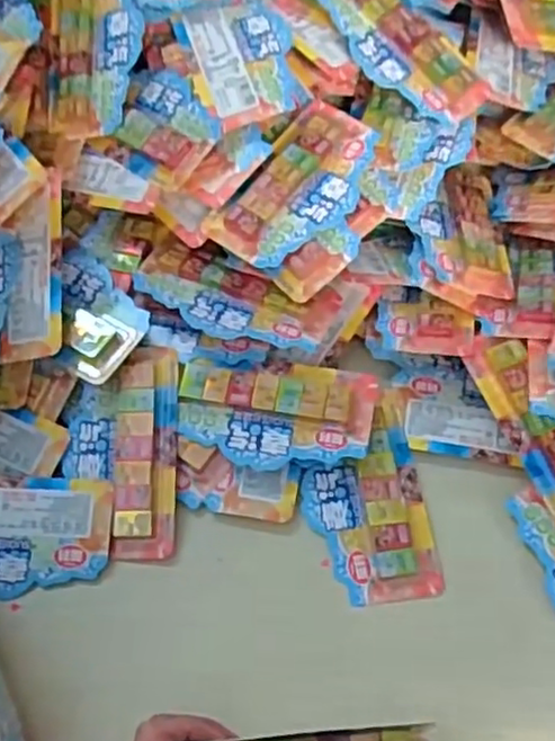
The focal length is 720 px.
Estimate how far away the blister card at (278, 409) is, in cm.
49.8
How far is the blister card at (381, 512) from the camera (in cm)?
49.1
